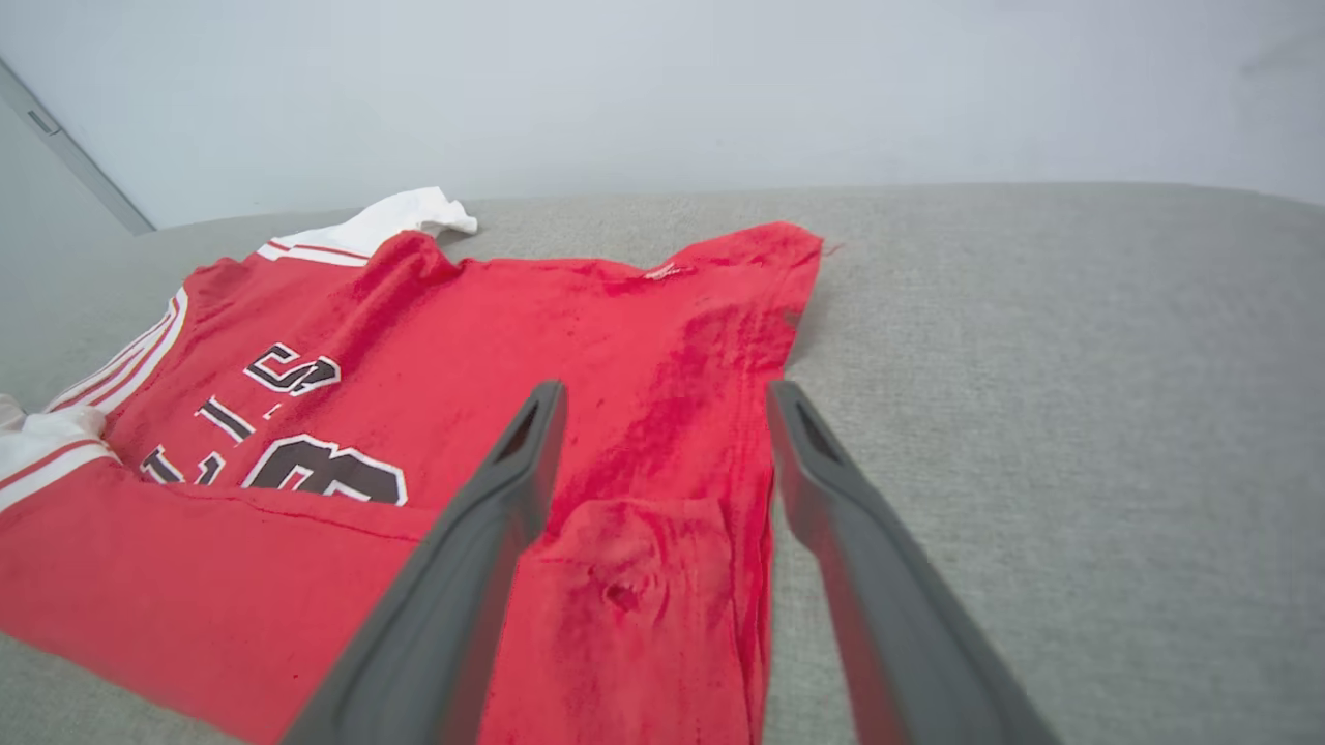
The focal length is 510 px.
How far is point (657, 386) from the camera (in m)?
0.199
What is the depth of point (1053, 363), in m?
0.199
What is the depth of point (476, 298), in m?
0.285
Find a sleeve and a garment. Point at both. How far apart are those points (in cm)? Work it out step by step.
Sleeve: pixel (200, 588), depth: about 17.5 cm
Garment: pixel (218, 518), depth: about 19.4 cm
Offset in the image plane: about 2.2 cm
Depth offset = 19.4 - 17.5 = 1.9 cm
Distance = sqrt(offset in the image plane^2 + depth offset^2) = sqrt(2.2^2 + 1.9^2) = 2.9 cm
